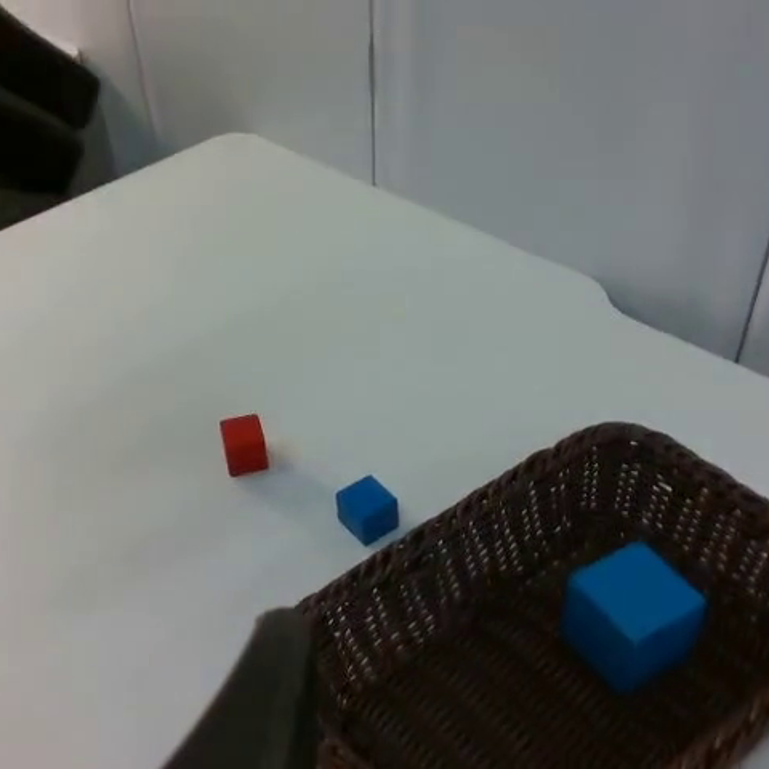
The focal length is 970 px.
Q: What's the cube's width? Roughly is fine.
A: Approximately 3 in.
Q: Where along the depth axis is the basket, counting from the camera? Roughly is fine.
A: Approximately 22 in.
